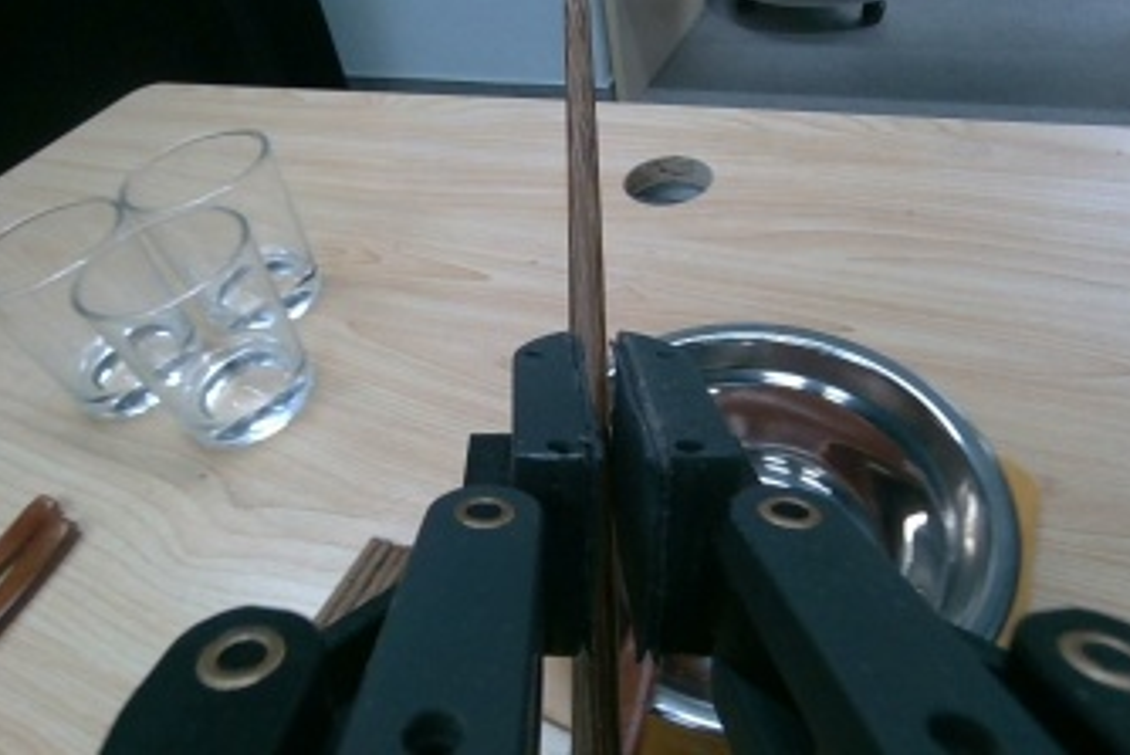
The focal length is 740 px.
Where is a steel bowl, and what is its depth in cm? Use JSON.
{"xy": [850, 431], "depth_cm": 23.7}
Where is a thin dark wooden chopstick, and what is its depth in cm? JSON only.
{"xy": [38, 516], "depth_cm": 31.3}
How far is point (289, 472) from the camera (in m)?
0.31
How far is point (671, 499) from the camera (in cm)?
7.5
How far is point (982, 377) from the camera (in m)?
0.28
